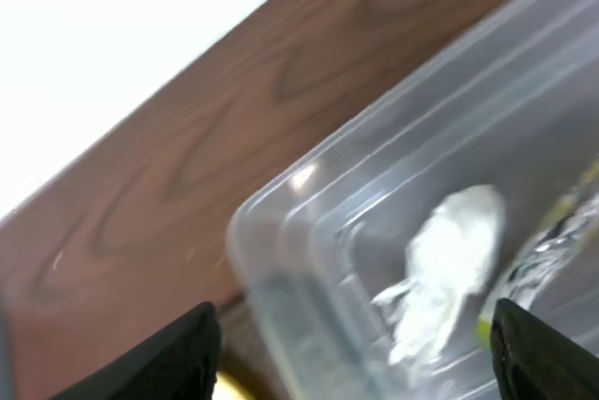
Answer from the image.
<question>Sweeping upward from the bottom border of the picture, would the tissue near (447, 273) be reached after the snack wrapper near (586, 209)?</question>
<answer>no</answer>
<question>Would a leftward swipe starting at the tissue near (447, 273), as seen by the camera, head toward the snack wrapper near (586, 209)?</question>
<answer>no</answer>
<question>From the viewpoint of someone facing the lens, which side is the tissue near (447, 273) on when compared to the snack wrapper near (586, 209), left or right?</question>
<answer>right</answer>
